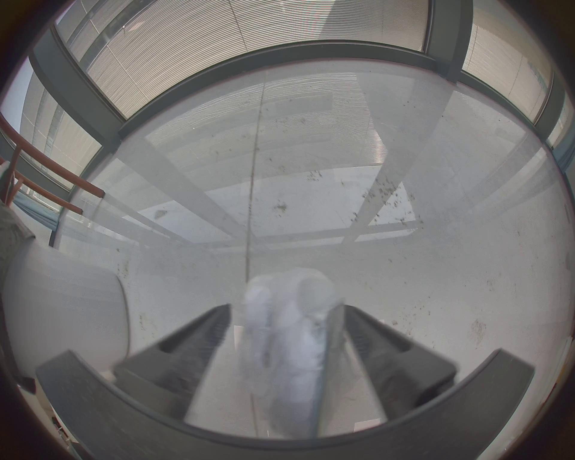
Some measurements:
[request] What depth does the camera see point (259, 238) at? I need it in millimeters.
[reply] 154 mm
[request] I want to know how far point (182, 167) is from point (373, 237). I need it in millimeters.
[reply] 297 mm
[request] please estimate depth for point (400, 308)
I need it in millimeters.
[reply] 107 mm
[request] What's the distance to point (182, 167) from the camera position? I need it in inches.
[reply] 8.8 in
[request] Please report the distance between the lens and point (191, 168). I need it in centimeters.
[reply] 21.7 cm
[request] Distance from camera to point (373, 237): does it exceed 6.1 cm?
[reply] yes
